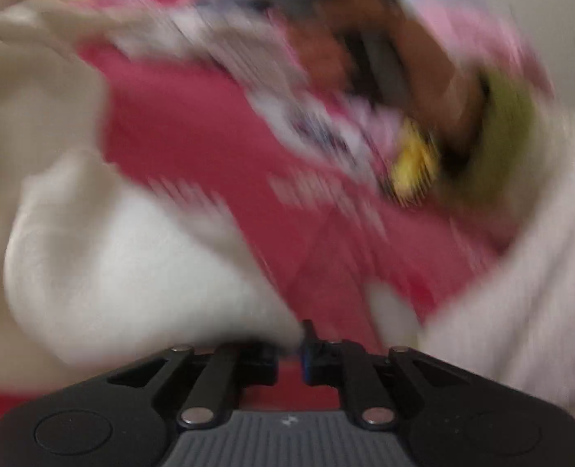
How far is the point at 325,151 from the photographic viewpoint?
1.616 ft

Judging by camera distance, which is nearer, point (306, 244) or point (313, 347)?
point (313, 347)

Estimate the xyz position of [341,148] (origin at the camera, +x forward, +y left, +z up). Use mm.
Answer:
(533, -96, 154)

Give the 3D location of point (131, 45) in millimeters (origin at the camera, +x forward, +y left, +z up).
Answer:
(421, 277, 343)

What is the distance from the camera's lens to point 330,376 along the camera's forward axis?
0.091m

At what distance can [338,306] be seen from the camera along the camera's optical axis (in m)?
0.280

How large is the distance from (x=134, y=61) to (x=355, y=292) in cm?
49.7

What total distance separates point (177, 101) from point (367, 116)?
14.84 inches

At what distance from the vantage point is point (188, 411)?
59 mm

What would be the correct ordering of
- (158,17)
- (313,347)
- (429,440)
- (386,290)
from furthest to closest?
(158,17), (386,290), (313,347), (429,440)

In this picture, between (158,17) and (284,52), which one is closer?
(158,17)

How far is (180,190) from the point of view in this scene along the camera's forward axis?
28.4 centimetres

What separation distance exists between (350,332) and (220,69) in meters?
0.504

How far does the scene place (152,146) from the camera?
30.5 centimetres

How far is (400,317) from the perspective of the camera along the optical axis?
1.034 feet

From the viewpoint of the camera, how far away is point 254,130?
0.429 m

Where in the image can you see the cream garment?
(130,270)

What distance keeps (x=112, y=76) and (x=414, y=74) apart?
416mm
